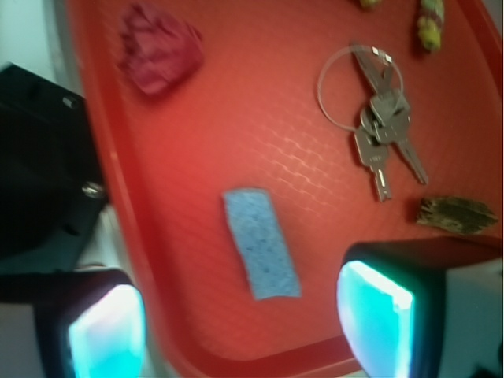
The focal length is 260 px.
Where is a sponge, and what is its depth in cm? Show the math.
Pixel: (261, 243)
Edges: (241, 188), (279, 296)
Apparent size = √((279 − 241)² + (296 − 188)²) = 114 px
Real size ≈ 6.7 cm
Distance = focal length × real size / apparent size = 260 × 6.7 / 114 = 15.3 cm
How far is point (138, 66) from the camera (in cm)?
14.0
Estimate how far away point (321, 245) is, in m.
0.171
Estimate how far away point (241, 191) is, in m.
0.149
